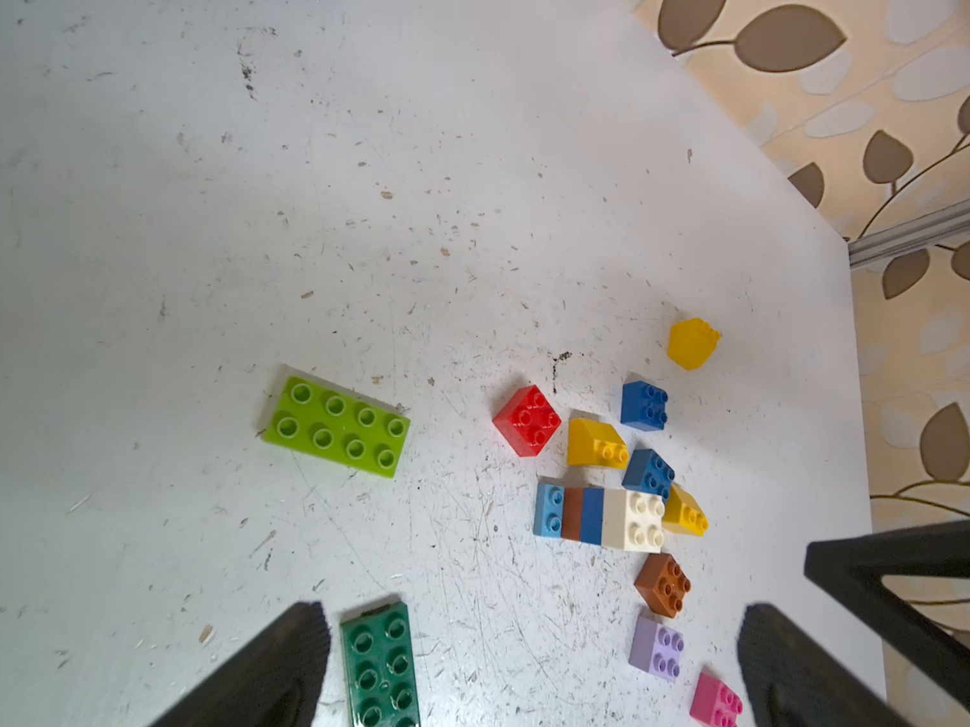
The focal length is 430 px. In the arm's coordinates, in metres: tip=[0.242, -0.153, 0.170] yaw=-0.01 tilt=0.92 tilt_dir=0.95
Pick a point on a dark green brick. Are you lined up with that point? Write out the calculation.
Dark green brick: at (380, 678)
Spot straight below the gripper: (346, 555)
Offset right in the image ≈ 0.019 m
Offset up in the image ≈ -0.054 m
Image right, in the arm's axes = (cos(yaw), sin(yaw)) = (cos(-0.01), sin(-0.01)) = (1.000, -0.010)
Image up, in the arm's axes = (-sin(yaw), cos(yaw)) = (0.010, 1.000)
Move = offset right × image right + offset up × image up = 0.019 × (1.000, -0.010) + (-0.054) × (0.010, 1.000) = (0.018, -0.054) m
Target = tip + move = (0.242, -0.153) + (0.018, -0.054) = (0.260, -0.207) m
Distance to move = √(0.018² + (-0.054)²) = 0.057 m
Lined up (within 0.02 m)? 0.057 ≥ 0.02, so no
